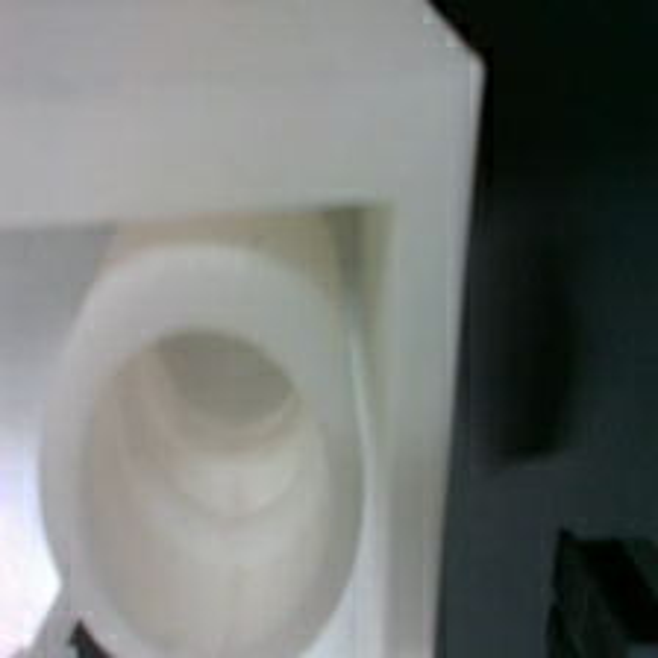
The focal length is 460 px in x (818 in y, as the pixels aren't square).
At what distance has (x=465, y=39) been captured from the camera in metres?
0.069

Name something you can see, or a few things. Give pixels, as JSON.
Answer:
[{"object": "white corner wall", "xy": [412, 177]}, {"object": "white round hollow socket", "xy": [192, 442]}]

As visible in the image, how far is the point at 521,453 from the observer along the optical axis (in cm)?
9.3

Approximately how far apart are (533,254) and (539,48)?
2.0 cm

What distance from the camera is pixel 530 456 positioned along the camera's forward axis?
0.306 feet

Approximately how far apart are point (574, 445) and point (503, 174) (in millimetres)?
39

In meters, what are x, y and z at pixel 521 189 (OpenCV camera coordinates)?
(0.031, -0.012, 0.077)

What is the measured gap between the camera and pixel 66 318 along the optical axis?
0.239 ft

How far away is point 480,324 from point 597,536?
4.5 cm

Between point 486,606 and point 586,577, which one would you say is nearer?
point 586,577

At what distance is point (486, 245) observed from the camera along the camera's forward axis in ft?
0.258

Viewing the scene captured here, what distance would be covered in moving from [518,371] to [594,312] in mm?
15

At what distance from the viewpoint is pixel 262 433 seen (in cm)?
7.9

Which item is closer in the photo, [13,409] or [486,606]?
[13,409]

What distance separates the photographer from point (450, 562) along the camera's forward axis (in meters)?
0.099

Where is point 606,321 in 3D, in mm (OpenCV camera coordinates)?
(50, 0, 86)

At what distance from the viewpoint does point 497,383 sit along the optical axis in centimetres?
8.7
